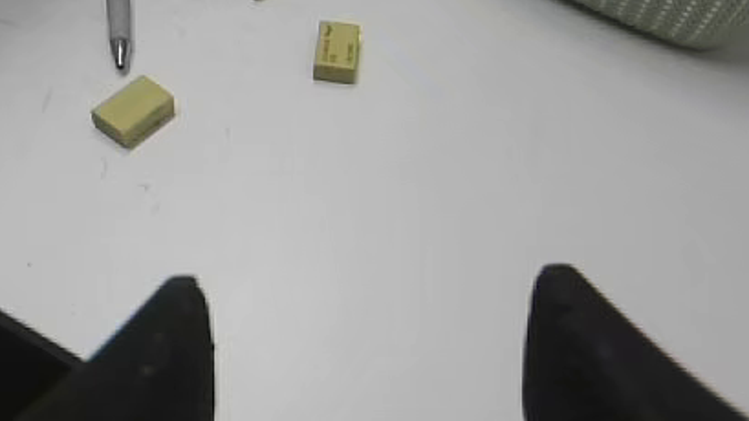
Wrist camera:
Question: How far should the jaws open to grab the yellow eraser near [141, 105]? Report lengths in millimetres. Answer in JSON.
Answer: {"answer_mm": 33}

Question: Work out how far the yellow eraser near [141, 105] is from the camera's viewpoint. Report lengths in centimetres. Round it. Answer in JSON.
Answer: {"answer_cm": 42}

